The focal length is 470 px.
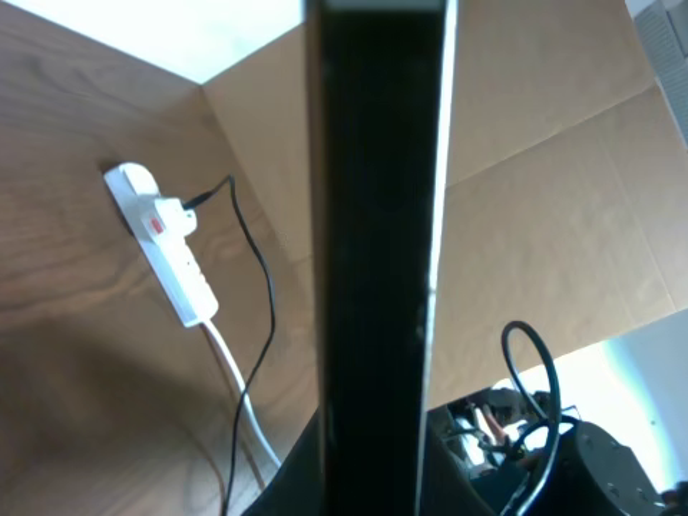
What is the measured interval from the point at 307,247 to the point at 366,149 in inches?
37.19

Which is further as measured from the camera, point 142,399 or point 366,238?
point 142,399

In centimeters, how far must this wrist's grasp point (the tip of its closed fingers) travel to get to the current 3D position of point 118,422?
40.1

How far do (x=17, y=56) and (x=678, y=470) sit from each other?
439.4cm

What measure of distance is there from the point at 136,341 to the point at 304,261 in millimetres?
530

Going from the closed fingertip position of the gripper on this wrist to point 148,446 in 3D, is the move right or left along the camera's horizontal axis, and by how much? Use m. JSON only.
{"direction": "left", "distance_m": 0.185}

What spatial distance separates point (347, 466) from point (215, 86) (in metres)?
1.01

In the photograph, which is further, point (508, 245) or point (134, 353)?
point (508, 245)

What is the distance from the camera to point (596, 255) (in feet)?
2.79

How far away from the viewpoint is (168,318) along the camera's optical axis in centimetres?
54.8

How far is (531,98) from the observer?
83.9 centimetres

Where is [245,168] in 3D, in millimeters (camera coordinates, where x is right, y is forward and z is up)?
(-202, 980, 186)

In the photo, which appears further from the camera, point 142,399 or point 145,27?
point 145,27

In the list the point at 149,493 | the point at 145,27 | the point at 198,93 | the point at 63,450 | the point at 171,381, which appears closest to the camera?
the point at 63,450

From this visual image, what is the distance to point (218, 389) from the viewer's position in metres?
0.58

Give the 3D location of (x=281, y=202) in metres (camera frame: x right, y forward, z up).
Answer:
(-0.128, 0.979, 0.115)

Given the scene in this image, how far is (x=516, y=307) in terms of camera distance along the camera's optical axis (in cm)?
90.1

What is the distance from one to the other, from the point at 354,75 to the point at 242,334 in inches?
26.47

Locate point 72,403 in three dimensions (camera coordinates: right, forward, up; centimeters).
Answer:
(-22.0, 38.9, -11.8)

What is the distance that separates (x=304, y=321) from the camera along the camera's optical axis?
0.94 meters

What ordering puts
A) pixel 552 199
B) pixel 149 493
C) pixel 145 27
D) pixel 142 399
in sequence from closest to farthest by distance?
1. pixel 149 493
2. pixel 142 399
3. pixel 145 27
4. pixel 552 199

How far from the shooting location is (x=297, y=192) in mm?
967

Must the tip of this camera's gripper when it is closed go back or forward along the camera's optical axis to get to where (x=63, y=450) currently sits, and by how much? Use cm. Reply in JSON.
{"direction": "forward", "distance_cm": 27.0}

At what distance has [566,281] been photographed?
34.21 inches

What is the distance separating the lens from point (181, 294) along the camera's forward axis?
56.0 centimetres

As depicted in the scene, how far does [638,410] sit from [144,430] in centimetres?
385.6

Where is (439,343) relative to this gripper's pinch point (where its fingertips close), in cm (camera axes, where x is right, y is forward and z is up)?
(19.4, 86.4, -14.3)
